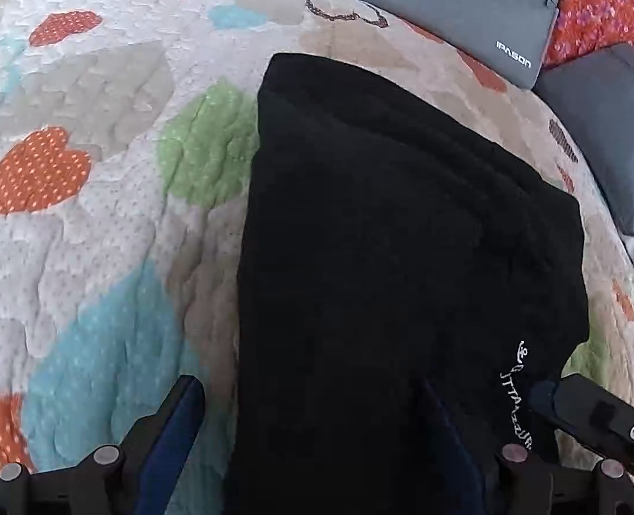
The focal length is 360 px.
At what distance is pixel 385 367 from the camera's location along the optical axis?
0.104 m

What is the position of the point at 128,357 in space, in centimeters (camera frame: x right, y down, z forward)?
(-6.6, 3.4, 11.1)

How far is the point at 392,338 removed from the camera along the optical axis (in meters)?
0.108

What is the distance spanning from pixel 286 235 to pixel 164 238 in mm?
57

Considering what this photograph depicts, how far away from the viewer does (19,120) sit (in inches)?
5.40

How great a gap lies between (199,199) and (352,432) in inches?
4.43

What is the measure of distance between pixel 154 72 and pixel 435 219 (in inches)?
7.44

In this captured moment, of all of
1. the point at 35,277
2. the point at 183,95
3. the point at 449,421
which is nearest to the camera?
the point at 449,421

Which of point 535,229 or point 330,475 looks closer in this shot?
point 330,475

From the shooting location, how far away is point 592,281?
27.0cm

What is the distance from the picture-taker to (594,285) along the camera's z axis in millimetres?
269

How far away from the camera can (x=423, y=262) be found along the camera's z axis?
0.120 metres

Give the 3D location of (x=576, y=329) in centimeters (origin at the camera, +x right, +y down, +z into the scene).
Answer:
(13.6, 3.5, 15.1)

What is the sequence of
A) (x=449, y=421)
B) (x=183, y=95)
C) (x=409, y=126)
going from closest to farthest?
(x=449, y=421) → (x=409, y=126) → (x=183, y=95)

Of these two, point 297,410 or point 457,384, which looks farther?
point 457,384

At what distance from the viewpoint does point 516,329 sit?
0.444 feet

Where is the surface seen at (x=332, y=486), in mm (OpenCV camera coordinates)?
(5, 65, 89)

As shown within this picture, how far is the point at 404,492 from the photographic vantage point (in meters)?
0.093

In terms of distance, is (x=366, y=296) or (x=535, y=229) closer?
(x=366, y=296)

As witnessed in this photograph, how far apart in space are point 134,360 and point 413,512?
0.352 feet

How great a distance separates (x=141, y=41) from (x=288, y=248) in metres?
0.216

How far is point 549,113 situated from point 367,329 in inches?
23.02

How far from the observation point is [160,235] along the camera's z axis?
0.136 metres
